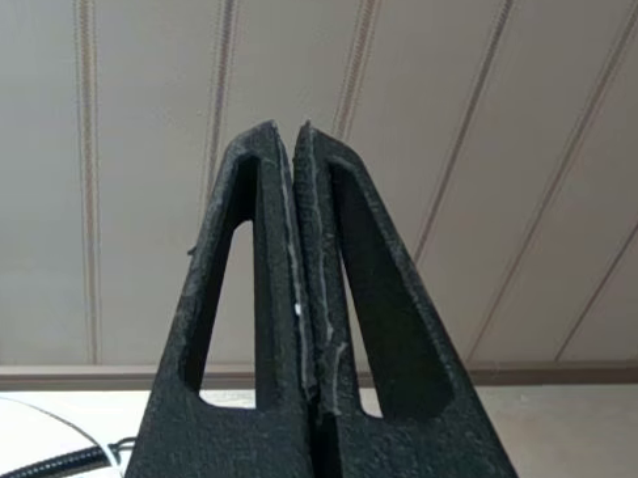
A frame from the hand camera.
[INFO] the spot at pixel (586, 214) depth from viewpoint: 1.07 m
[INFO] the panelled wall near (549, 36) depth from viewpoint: 0.85 m
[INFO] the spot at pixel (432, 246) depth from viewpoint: 1.09 m
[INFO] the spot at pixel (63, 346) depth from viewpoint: 1.17 m
